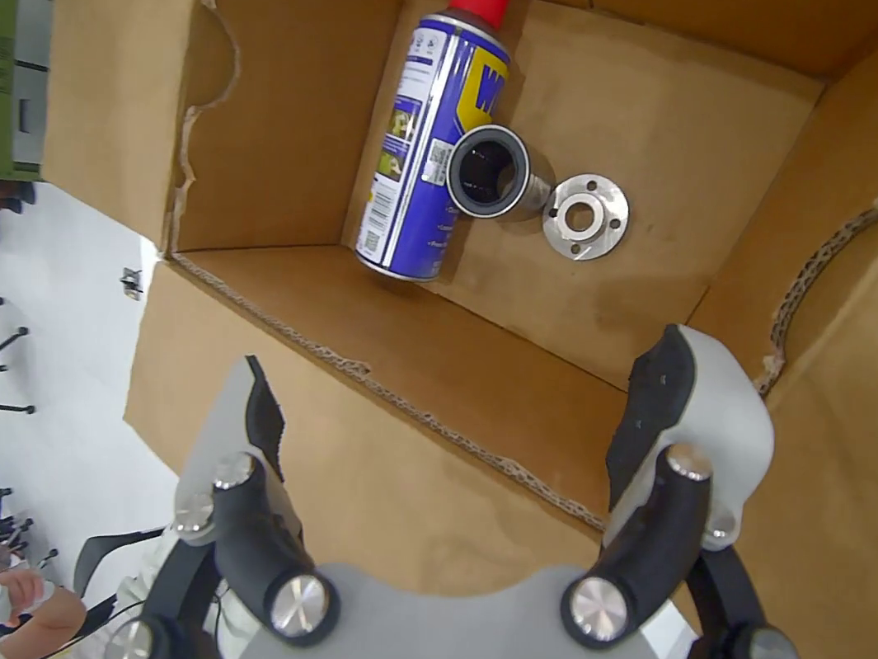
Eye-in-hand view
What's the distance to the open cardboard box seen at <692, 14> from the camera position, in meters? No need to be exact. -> It's roughly 0.20 m from the lens.
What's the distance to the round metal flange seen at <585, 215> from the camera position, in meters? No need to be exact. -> It's roughly 0.27 m from the lens.
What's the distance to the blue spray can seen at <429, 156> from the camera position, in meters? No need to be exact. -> It's roughly 0.25 m from the lens.
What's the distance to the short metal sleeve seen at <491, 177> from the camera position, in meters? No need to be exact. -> It's roughly 0.26 m from the lens.
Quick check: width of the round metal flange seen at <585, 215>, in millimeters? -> 58 mm wide.
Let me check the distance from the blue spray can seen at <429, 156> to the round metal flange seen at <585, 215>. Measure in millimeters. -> Somewhere around 114 mm.
